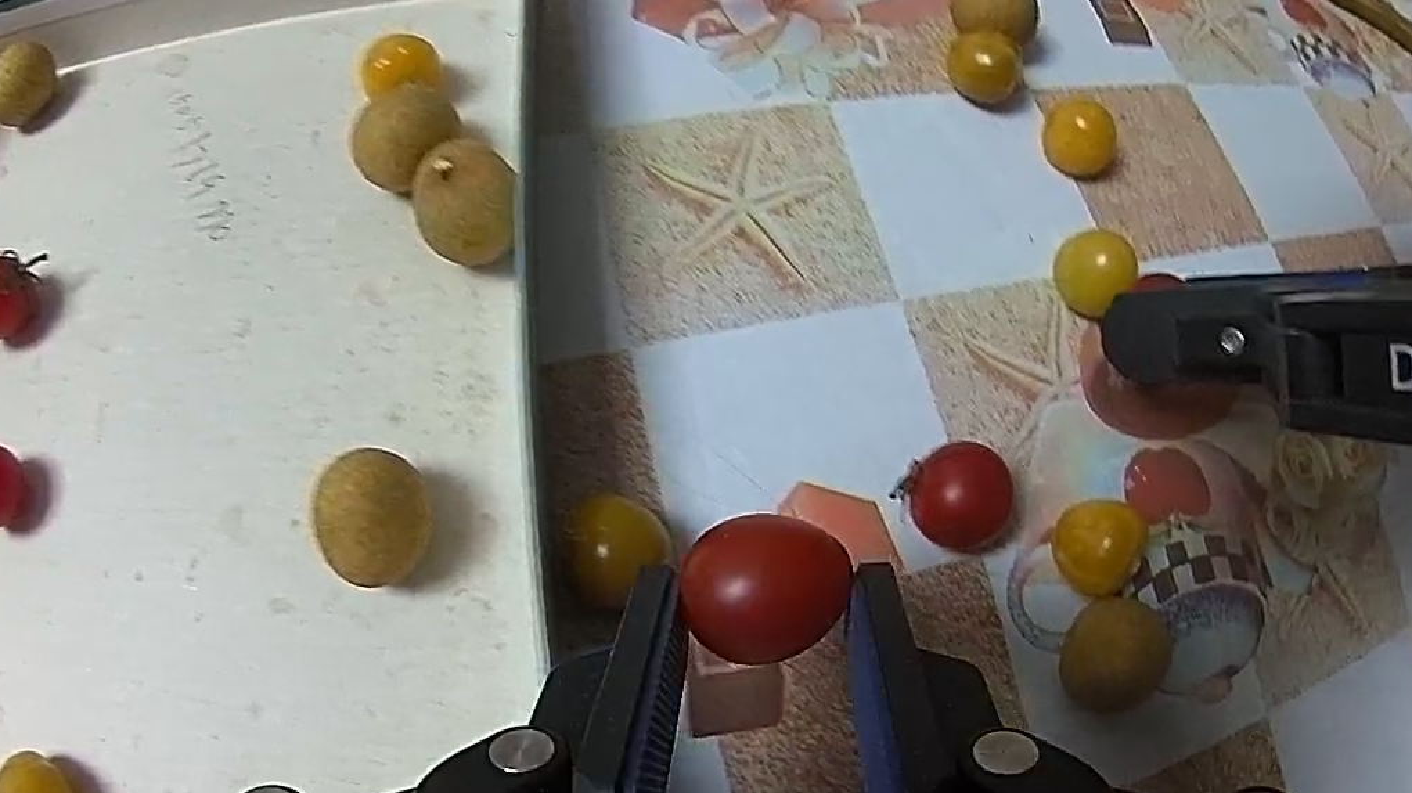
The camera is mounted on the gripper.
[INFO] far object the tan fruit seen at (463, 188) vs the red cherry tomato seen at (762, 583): tan fruit
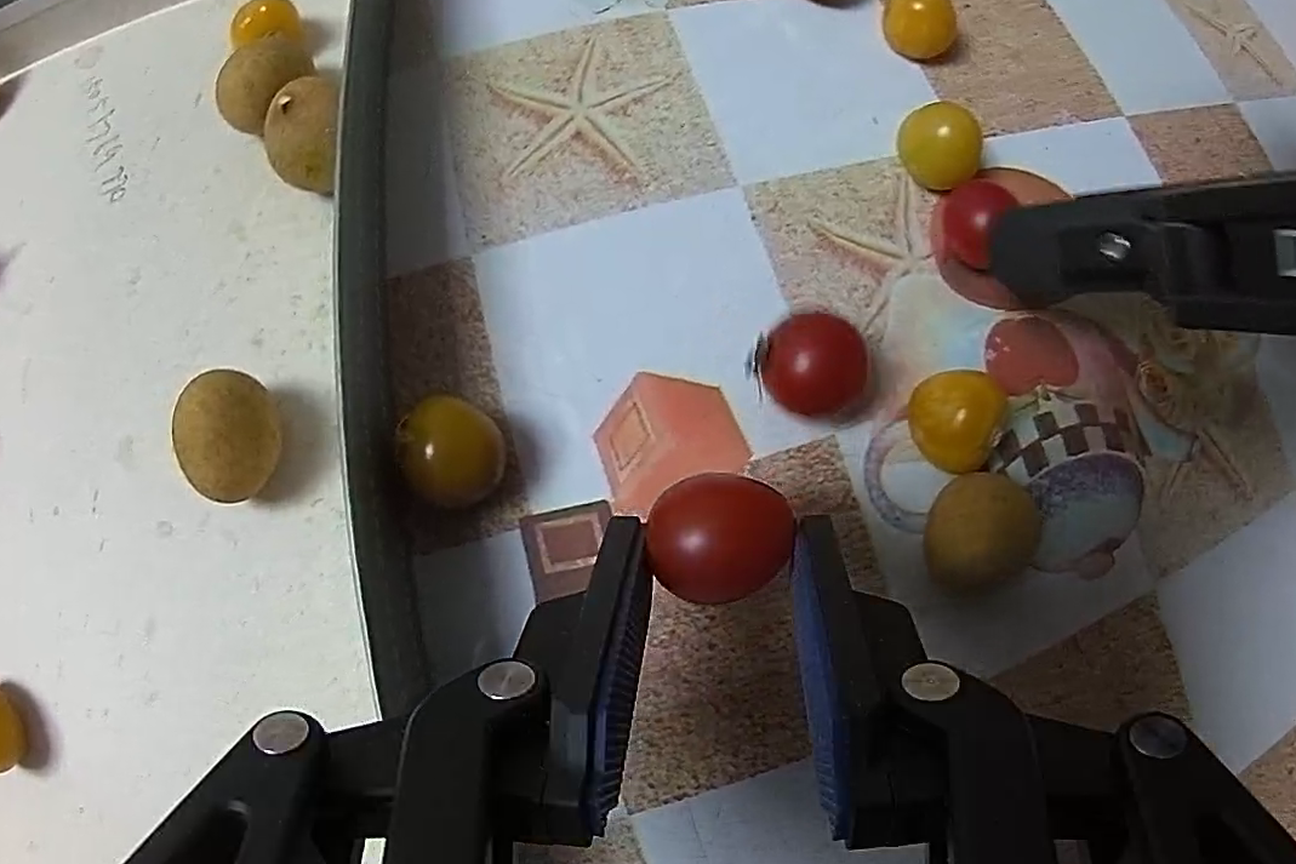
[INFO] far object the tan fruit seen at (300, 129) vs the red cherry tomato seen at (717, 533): tan fruit
